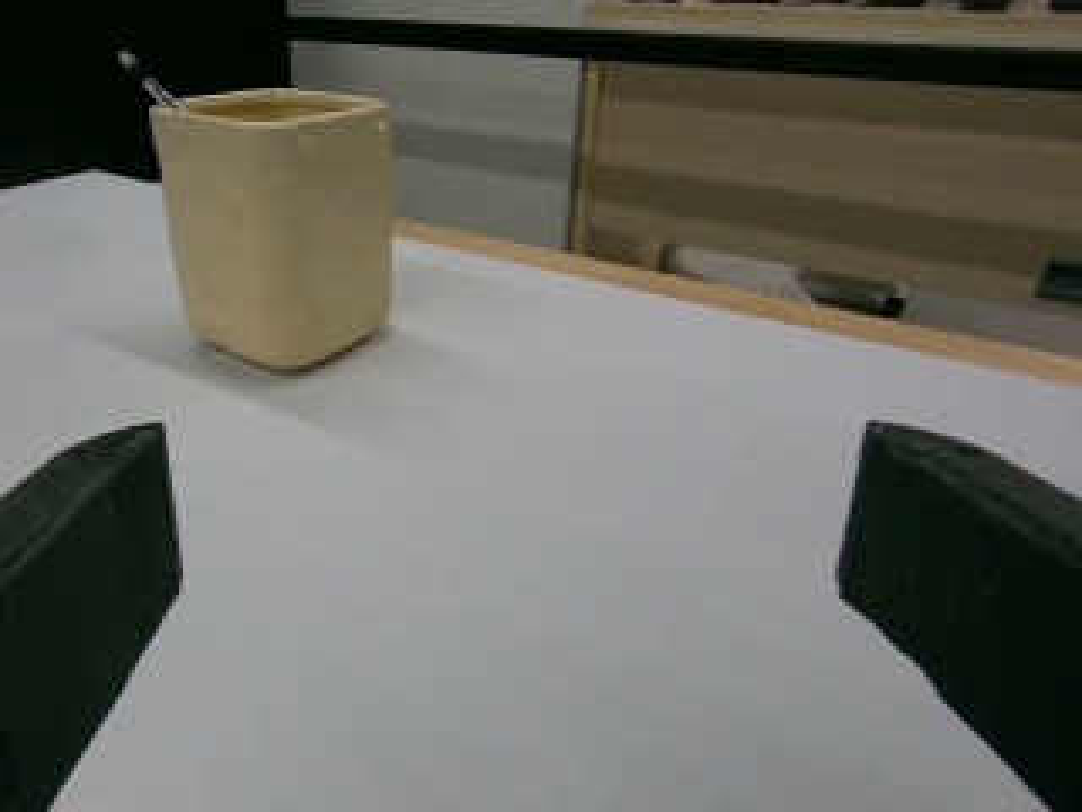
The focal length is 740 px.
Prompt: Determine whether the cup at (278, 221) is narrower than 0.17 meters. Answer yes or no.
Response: yes

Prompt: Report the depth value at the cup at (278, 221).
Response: Close to 29.0 centimeters.

